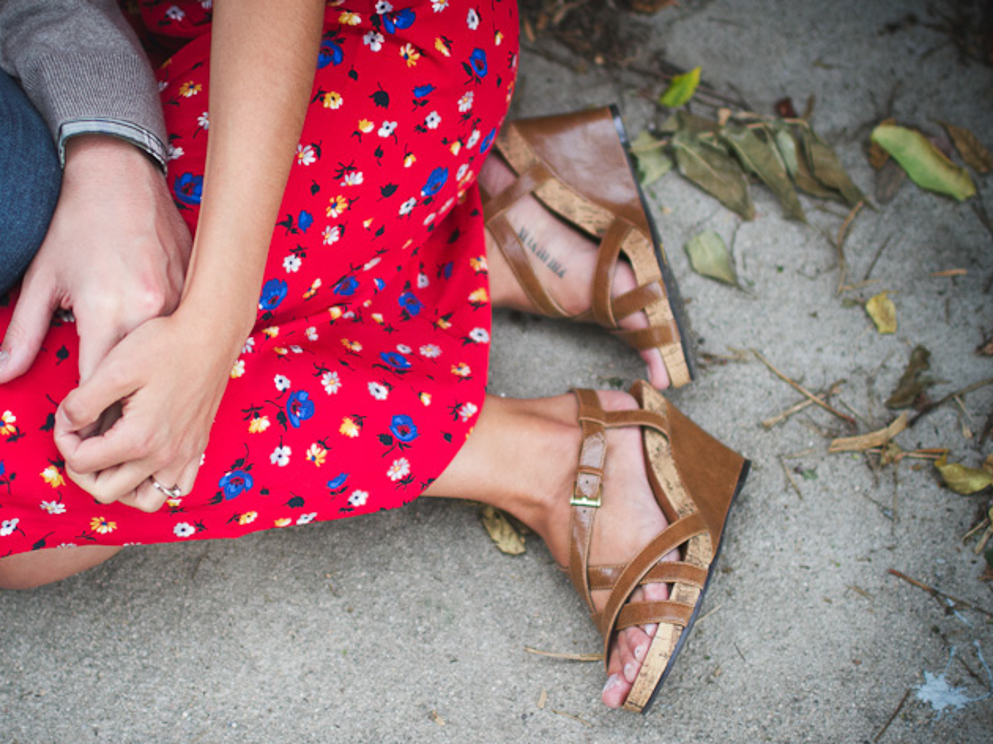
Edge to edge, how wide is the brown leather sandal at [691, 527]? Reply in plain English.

That'd be about 3.9 in.

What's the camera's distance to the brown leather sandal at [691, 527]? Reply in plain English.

It's 22.3 in away.

